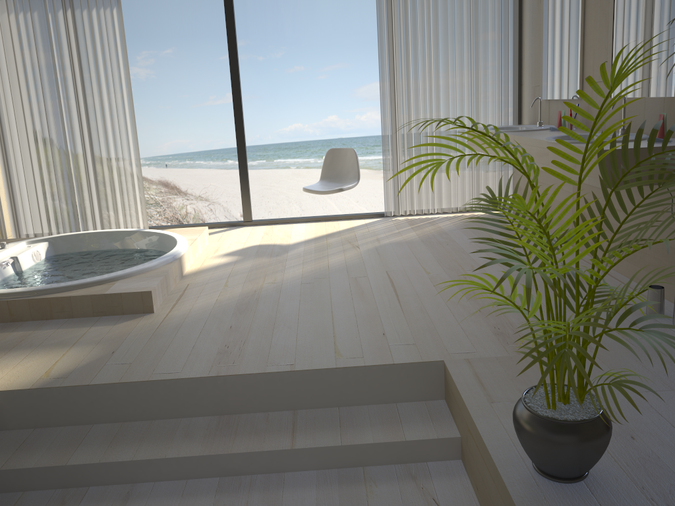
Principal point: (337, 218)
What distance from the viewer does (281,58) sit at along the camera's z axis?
14919 millimetres

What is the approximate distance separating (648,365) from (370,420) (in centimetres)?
109

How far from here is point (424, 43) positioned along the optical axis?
490cm

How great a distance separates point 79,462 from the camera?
2110 millimetres

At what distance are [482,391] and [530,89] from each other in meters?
3.47

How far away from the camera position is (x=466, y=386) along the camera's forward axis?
2148mm

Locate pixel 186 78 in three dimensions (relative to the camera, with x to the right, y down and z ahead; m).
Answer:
(-3.75, -3.47, 14.54)

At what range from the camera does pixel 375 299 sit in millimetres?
3139

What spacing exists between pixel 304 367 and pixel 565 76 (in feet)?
9.75

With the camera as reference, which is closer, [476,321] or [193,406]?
[193,406]

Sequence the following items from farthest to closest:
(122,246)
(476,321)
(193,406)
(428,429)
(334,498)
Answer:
(122,246) > (476,321) > (193,406) > (428,429) > (334,498)

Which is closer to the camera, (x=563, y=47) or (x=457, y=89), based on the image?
(x=563, y=47)

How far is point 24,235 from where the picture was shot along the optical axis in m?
5.13

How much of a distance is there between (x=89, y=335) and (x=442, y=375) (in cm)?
172

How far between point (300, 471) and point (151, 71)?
13.6 m

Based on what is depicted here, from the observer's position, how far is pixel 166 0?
14.1m

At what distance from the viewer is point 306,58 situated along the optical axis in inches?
588

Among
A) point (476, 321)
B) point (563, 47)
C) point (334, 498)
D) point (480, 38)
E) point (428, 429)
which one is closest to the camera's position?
point (334, 498)

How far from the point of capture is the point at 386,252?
4080 mm

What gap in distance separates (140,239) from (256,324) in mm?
2041

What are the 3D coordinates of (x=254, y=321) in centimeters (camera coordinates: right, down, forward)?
(-42, 52, 292)

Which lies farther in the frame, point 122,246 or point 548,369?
point 122,246

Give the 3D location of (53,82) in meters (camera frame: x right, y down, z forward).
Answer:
(-2.38, -1.13, 4.89)
